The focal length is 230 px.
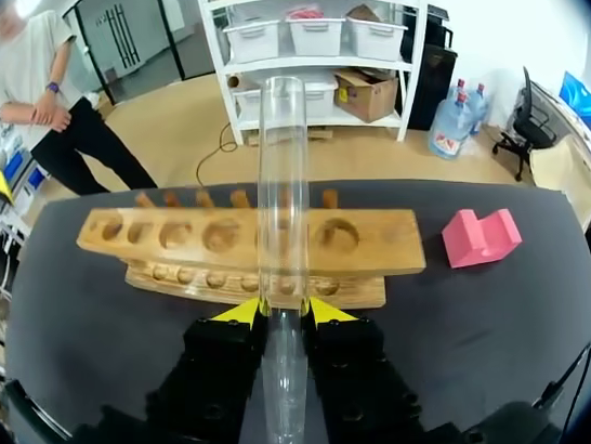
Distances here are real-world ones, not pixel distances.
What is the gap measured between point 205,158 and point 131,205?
138.5 cm

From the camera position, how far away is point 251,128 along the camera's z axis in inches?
55.12

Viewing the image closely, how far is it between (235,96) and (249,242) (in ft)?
4.590

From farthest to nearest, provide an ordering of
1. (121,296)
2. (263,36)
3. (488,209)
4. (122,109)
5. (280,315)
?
(122,109)
(263,36)
(488,209)
(121,296)
(280,315)

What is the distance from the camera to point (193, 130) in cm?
172.8

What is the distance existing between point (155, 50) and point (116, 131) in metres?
1.333

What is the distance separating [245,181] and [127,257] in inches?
49.69

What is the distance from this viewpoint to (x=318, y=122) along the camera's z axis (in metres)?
1.353

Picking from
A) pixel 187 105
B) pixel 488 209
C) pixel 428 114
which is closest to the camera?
pixel 488 209

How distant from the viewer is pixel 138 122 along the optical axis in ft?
6.618

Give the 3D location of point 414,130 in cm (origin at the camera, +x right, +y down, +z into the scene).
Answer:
(92.1, -70.2, 150.1)

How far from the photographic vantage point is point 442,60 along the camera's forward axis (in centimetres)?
97.8

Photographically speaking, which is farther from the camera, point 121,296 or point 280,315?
point 121,296

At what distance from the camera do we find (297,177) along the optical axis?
3.77 inches

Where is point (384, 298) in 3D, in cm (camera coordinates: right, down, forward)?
(6.9, 5.9, 16.0)

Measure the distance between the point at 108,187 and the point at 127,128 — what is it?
104.5cm

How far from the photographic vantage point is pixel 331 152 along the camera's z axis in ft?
4.577

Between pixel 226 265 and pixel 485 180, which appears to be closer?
pixel 226 265

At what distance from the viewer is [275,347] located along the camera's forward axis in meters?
0.089

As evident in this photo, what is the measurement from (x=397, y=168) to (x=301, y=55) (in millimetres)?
872

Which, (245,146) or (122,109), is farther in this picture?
(122,109)

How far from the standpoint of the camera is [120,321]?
6.56 inches

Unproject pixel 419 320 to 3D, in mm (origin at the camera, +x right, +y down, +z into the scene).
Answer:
(104, 83, 159)
